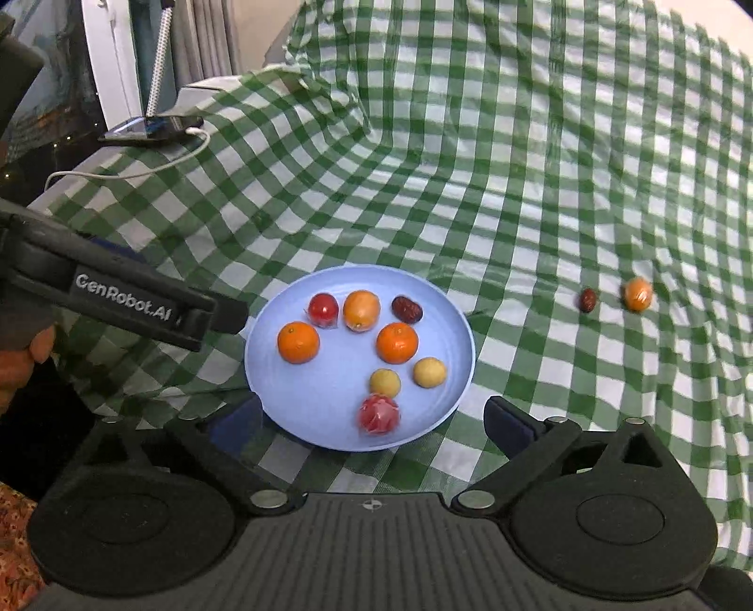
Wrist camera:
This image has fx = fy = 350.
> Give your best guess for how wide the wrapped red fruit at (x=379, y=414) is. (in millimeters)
31 millimeters
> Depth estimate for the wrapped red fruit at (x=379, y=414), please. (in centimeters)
25.2 centimeters
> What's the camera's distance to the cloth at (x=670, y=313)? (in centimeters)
34.0 centimeters
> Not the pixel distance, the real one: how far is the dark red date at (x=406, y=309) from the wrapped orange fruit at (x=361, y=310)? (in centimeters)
4.5 centimeters
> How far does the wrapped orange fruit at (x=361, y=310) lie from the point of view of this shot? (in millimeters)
322 millimeters
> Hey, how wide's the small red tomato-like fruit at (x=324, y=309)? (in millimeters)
30 millimeters
